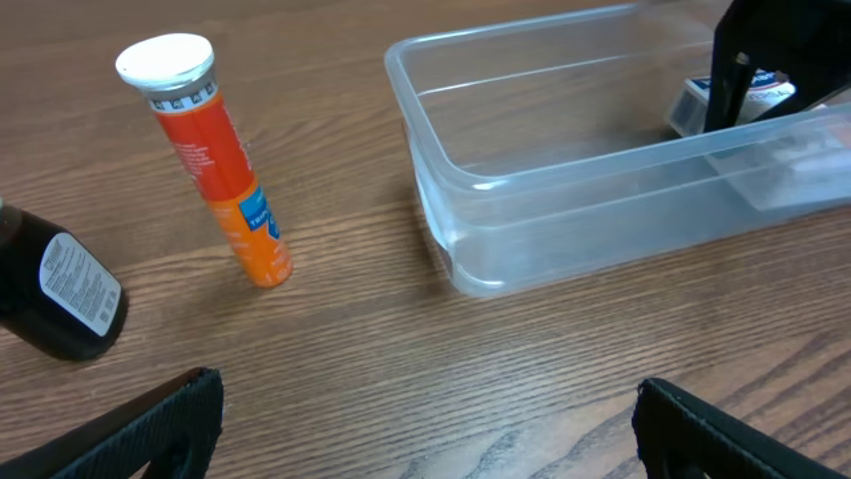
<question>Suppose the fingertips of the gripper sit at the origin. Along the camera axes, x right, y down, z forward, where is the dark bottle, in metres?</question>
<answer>(-0.173, -0.006, 0.108)</answer>
